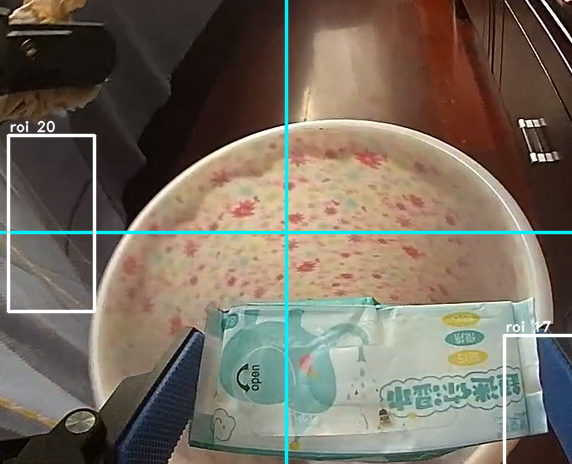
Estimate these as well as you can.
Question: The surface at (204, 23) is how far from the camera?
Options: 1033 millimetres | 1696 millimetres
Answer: 1033 millimetres

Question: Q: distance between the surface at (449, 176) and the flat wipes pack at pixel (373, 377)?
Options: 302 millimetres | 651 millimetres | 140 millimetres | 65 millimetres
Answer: 140 millimetres

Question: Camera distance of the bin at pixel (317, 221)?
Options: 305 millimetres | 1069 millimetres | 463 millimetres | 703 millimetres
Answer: 305 millimetres

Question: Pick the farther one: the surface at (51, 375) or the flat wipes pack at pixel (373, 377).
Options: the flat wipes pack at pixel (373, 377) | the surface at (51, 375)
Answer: the surface at (51, 375)

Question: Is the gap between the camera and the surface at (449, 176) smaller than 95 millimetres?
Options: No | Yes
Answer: No

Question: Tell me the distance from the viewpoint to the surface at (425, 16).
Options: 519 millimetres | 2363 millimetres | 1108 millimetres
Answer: 1108 millimetres

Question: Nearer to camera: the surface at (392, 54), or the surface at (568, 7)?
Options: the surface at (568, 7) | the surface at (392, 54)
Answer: the surface at (568, 7)

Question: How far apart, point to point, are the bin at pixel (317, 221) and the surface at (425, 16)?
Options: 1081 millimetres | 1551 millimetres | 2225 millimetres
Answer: 1081 millimetres

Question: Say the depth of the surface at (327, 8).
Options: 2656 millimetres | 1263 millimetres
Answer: 1263 millimetres

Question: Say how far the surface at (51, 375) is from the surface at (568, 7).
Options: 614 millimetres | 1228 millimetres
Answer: 614 millimetres

